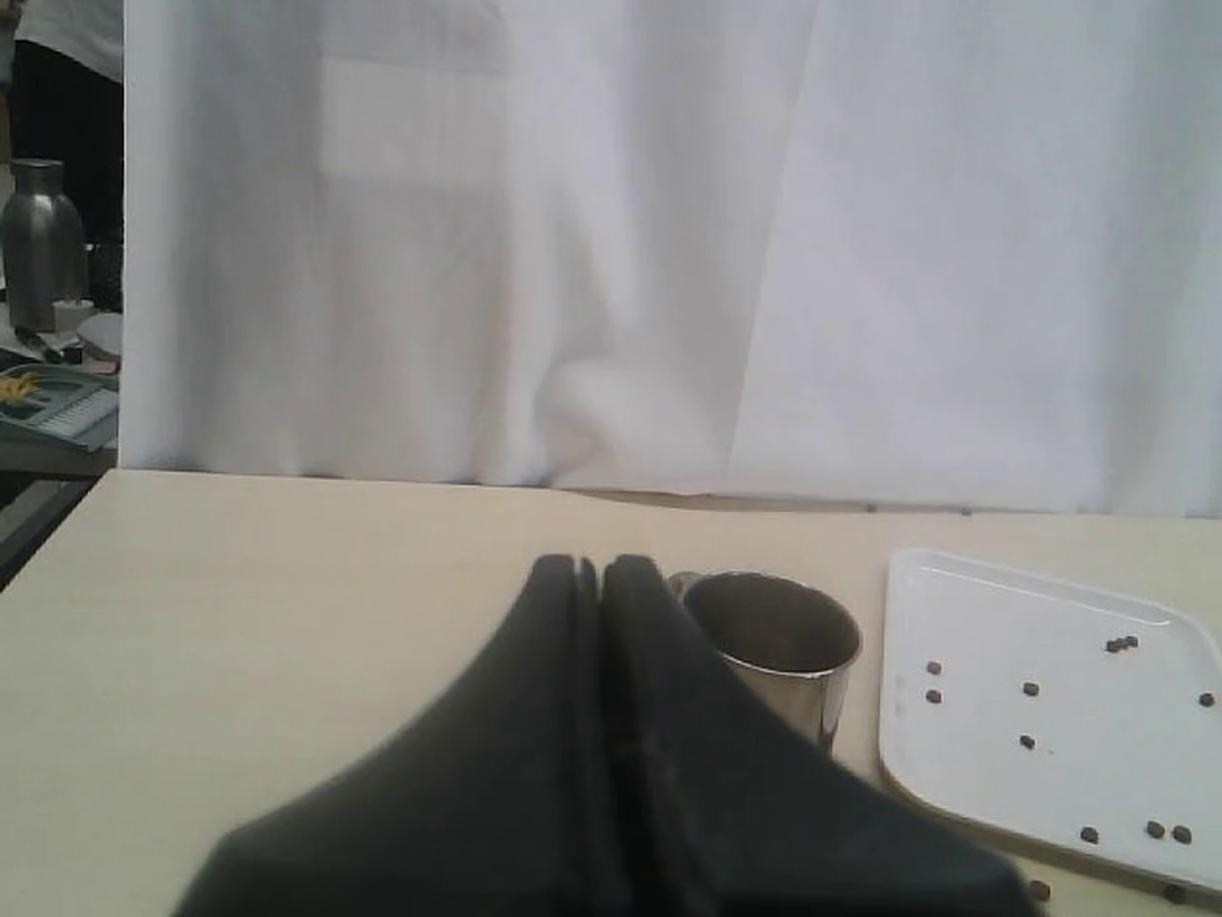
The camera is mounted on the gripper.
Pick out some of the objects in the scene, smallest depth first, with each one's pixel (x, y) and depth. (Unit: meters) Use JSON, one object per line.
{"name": "metal cup", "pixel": [789, 642], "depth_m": 0.452}
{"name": "white tray", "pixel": [1070, 717], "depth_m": 0.510}
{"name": "white curtain", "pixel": [959, 253], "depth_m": 0.679}
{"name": "green plastic tray", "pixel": [71, 407], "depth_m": 0.746}
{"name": "metal bottle", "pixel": [41, 230], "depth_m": 0.940}

